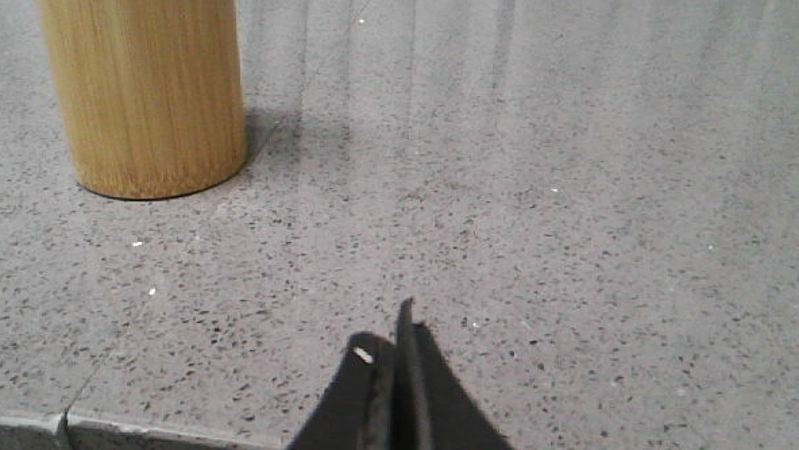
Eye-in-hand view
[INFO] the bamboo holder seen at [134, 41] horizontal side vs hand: Left
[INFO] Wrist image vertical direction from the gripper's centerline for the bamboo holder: Up
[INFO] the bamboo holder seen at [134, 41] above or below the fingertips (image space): Above
